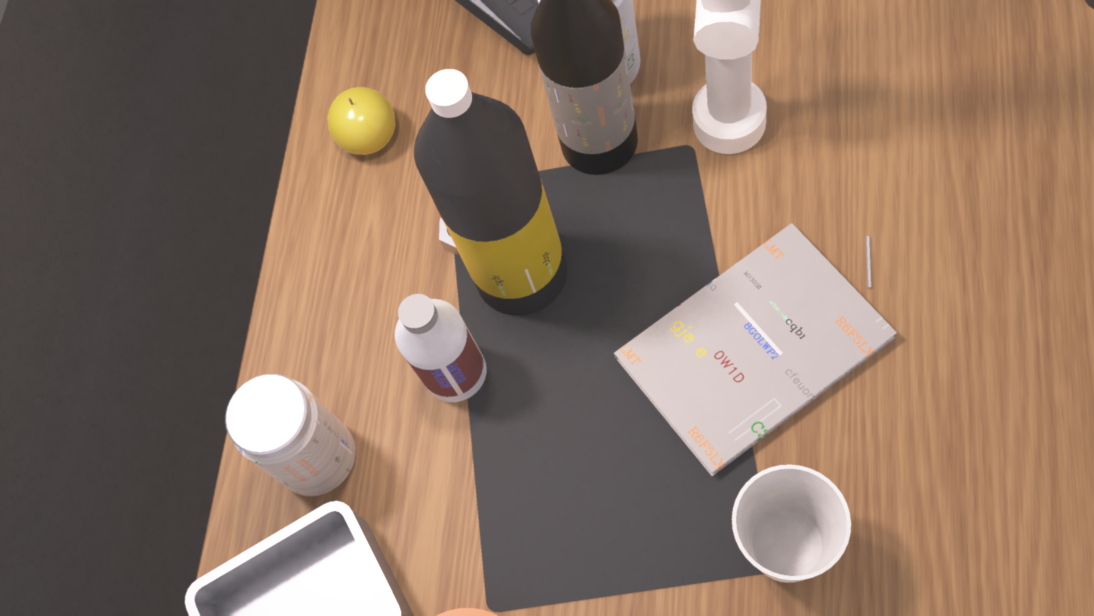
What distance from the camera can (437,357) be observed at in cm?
97.7

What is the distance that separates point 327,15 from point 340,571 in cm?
60.0

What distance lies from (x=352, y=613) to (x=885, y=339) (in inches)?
20.25

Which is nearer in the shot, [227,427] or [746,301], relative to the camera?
[227,427]

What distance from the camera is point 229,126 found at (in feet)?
4.81

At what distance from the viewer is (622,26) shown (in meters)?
1.08

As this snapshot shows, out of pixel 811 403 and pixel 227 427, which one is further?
pixel 811 403

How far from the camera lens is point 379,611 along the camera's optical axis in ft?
3.29

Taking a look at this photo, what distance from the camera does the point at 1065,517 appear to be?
0.95m

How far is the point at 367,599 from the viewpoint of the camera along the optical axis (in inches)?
39.70

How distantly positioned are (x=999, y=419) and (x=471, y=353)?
1.475ft

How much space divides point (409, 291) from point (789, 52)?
0.44 metres

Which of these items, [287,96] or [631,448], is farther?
[287,96]

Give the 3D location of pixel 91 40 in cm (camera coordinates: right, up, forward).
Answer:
(-44.8, 26.3, 115.9)

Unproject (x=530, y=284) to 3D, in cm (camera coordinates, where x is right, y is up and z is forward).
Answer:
(-1.4, 2.0, 104.1)

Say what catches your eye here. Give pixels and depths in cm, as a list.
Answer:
- bottle (490, 196): 89.0 cm
- book (753, 348): 103.4 cm

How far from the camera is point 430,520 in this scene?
103.1 centimetres

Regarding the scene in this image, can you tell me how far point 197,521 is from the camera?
141.4 centimetres
